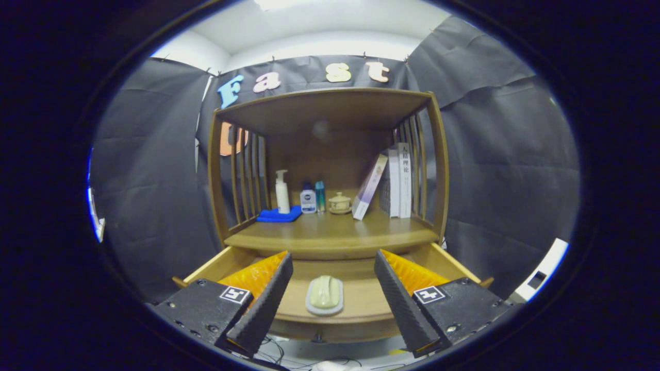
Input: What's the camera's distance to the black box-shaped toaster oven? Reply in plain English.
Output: There isn't a black box-shaped toaster oven in this view.
Input: Work out how far the lidded ceramic jar is from the camera's viewpoint. Reply in plain English.
Output: Maybe 61.6cm.
Input: Measure how far the white pump bottle at column 281, row 191 and the surface at column 411, row 80 are from each other. Reply in plain English.
Output: It comes to 143.7cm.
Input: how far away is the surface at column 403, row 174 from the camera in this shot
Reply in plain English.
Output: It's 49.7cm away.
Input: Need to know the nearer one: the surface at column 459, row 246 or the surface at column 282, row 241. Reply in plain English.
Output: the surface at column 282, row 241
Input: Checking: how far is the white oval dish from my camera right now? Reply in plain English.
Output: Estimated at 27.3cm.
